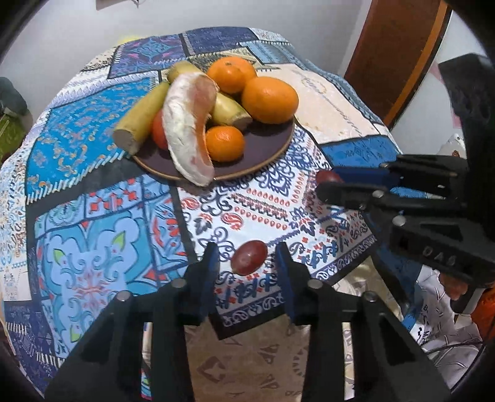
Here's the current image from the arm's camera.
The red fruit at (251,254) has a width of 1.9 centimetres.
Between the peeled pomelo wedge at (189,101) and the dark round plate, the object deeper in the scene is the dark round plate.
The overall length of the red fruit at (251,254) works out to 2.9 centimetres.
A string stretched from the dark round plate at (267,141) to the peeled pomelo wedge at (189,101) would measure 9.4 centimetres.
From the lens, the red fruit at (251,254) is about 12.4 centimetres away.
